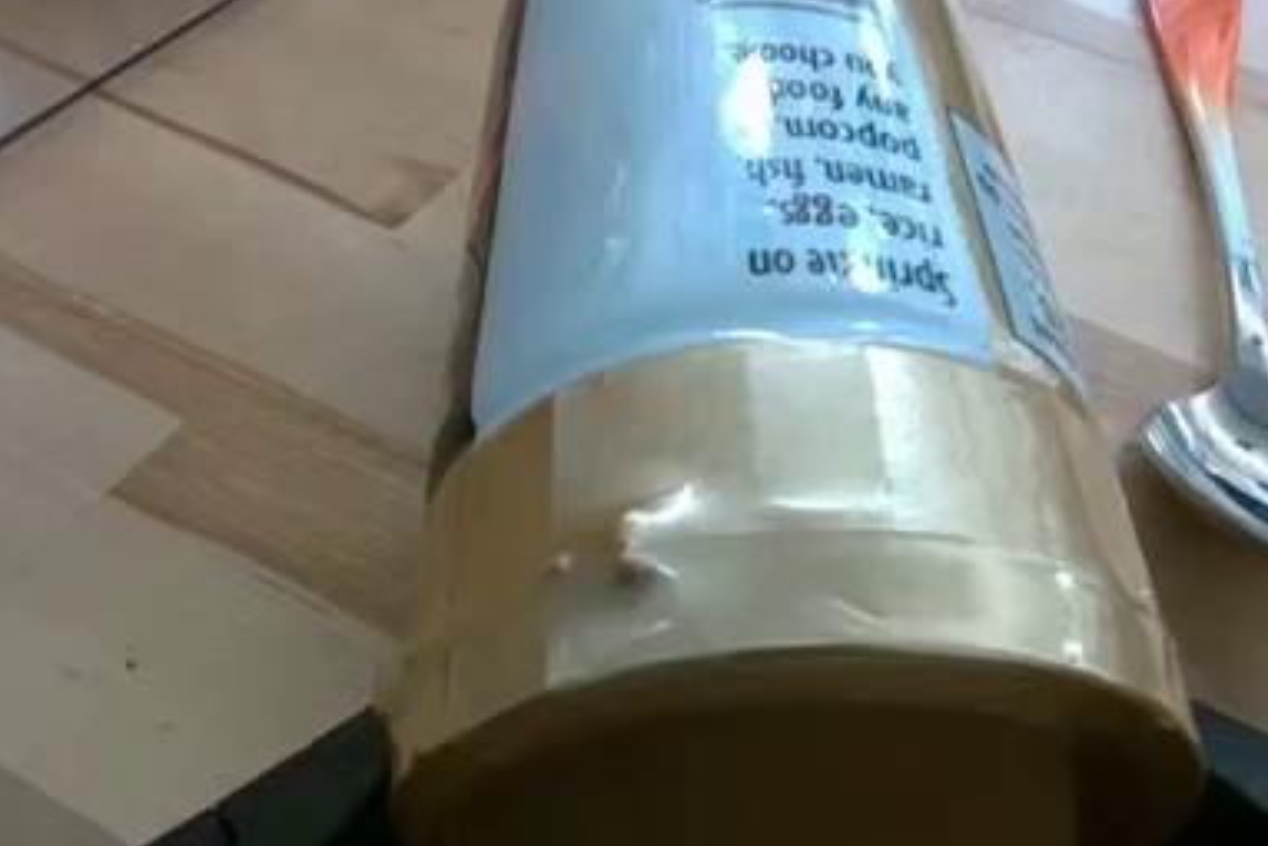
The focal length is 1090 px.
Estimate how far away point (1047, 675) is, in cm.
6.5
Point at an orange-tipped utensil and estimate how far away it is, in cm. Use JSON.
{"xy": [1256, 466], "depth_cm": 14.0}
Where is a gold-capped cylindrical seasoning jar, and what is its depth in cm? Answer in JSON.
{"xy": [785, 695], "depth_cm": 6.5}
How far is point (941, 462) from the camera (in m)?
0.071
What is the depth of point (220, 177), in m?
0.162
